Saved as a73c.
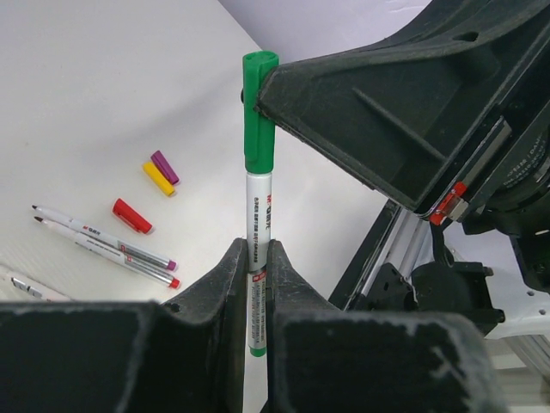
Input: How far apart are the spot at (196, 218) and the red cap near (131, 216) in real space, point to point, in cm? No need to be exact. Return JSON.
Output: {"result_cm": 7}
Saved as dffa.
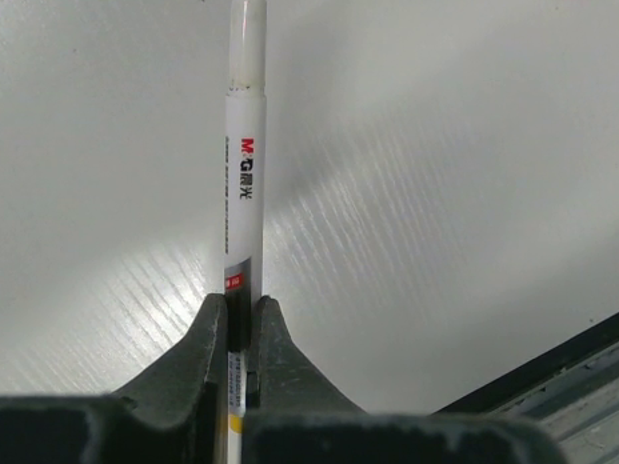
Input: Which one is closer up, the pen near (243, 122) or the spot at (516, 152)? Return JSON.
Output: {"result": "pen near (243, 122)"}
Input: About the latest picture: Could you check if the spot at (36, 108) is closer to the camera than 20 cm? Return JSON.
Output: {"result": true}
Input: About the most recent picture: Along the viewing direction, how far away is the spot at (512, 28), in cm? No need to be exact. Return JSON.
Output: {"result_cm": 19}
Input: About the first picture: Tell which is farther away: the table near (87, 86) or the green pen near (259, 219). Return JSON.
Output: {"result": "table"}
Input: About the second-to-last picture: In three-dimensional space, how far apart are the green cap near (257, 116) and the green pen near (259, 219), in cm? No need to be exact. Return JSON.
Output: {"result_cm": 4}
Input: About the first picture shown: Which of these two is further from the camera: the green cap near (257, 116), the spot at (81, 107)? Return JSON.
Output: {"result": "spot at (81, 107)"}
